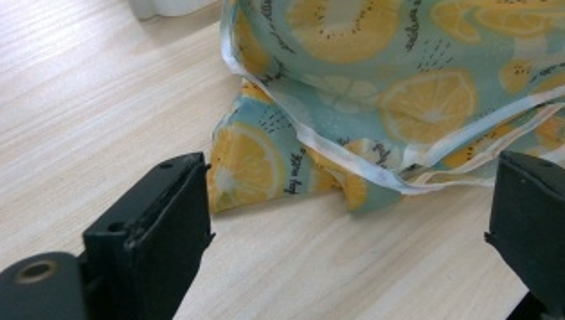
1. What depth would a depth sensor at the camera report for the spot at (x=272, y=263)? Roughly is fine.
18cm from the camera.
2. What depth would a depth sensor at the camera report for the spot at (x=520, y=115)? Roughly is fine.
20cm from the camera.
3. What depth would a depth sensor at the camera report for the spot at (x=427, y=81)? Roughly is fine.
17cm from the camera.
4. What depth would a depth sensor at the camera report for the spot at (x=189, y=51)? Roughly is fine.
25cm from the camera.
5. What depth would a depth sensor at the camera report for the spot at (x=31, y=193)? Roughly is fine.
20cm from the camera.
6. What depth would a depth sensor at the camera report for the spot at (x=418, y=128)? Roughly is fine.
19cm from the camera.
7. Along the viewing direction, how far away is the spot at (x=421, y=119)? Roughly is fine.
18cm.
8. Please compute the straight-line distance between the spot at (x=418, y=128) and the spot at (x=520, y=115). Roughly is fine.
Somewhere around 6cm.
